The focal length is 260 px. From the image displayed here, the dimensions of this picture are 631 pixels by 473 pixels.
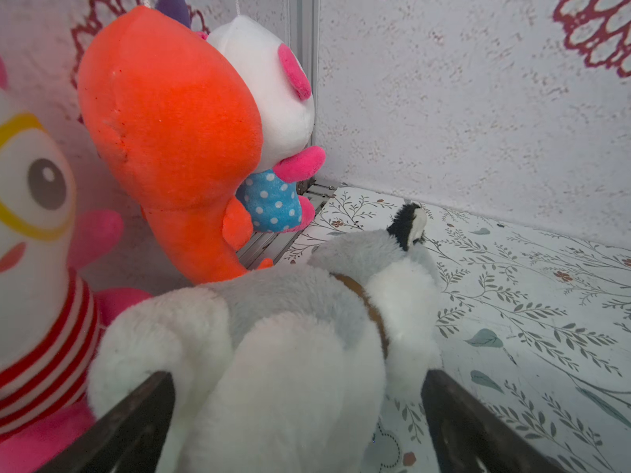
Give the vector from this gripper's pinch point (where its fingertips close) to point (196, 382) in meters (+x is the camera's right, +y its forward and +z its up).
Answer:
(-0.041, 0.002, -0.002)

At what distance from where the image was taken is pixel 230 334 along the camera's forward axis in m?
0.111

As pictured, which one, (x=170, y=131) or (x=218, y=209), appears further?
(x=218, y=209)

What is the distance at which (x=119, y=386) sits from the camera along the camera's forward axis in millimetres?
90

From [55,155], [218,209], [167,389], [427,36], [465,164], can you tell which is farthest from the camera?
[465,164]

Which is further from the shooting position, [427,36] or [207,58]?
[427,36]

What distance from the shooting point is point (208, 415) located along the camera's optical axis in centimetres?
8.6

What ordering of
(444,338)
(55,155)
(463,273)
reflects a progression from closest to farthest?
(55,155) < (444,338) < (463,273)

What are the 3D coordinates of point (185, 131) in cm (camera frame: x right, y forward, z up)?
(-7.4, 14.7, 5.6)

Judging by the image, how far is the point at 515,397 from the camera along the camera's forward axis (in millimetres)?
206

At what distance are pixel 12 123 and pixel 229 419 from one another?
13.4 cm

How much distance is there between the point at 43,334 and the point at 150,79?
0.422 feet

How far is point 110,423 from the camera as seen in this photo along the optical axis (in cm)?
6.6

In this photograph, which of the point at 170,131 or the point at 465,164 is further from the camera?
the point at 465,164

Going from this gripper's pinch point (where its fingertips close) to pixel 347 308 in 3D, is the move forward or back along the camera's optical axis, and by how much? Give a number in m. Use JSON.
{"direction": "forward", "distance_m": 0.041}

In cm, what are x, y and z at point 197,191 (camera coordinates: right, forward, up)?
(-7.7, 16.7, 2.7)

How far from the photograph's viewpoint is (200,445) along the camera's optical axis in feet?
0.263

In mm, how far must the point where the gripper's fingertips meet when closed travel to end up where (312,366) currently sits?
10

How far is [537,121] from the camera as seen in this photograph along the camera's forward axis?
0.337m

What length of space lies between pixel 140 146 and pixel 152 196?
3.2 centimetres

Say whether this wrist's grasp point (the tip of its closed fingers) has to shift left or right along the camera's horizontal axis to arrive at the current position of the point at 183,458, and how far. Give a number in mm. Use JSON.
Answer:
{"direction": "left", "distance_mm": 36}

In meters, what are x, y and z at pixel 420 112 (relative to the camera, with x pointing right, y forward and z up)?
(0.151, 0.388, 0.169)

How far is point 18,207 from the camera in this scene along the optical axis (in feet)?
0.319

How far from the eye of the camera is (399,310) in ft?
0.516

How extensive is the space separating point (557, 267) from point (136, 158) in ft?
1.361

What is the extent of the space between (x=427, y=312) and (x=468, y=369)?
0.329 feet

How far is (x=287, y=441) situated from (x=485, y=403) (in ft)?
0.609
